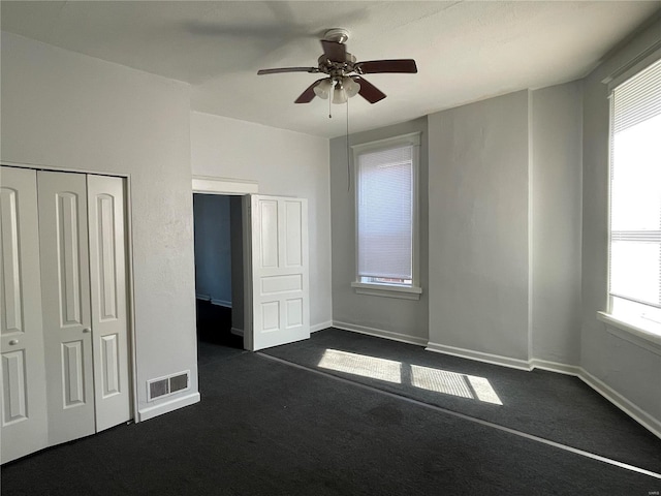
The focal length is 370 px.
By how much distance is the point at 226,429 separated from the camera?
2924mm

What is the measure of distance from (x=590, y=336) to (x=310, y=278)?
3548mm

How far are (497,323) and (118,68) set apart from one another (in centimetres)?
443

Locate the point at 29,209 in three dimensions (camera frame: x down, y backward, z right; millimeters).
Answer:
(-267, -2557, -2073)

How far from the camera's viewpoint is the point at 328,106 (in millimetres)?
4312

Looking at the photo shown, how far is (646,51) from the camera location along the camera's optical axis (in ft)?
8.83

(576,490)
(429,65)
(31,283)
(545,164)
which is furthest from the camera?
(545,164)

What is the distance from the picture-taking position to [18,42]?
2.53m

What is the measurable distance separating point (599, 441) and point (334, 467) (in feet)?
6.23

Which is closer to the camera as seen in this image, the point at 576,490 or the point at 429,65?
the point at 576,490

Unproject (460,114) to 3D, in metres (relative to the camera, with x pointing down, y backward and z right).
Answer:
(-1.58, -4.38, 1.53)

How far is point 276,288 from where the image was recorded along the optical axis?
5.08 metres

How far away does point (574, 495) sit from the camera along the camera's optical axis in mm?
2113

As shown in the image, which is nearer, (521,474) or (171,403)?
(521,474)

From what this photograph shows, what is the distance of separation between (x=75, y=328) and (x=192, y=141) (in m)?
2.45

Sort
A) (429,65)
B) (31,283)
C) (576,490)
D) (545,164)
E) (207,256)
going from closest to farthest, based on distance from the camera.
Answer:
(576,490) < (31,283) < (429,65) < (545,164) < (207,256)

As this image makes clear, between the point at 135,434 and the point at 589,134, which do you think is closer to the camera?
the point at 135,434

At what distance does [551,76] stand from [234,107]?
10.8ft

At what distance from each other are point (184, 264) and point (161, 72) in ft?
5.48

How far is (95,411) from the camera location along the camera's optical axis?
2.87 metres

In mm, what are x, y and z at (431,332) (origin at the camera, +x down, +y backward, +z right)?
(1082, -4773, 1294)

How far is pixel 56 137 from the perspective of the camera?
2678 mm

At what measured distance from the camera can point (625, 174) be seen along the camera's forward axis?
3057 millimetres
